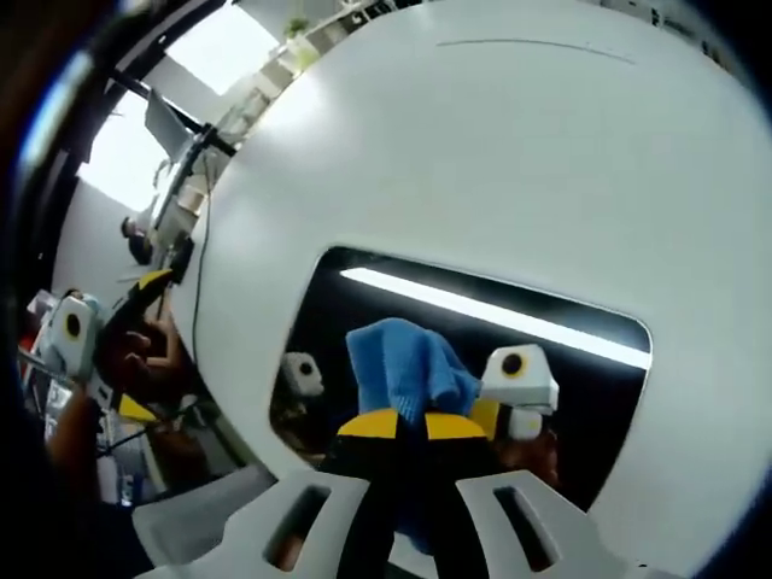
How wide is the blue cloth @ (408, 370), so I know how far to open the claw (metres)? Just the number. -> 0.050
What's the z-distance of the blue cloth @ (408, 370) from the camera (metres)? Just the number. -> 0.107
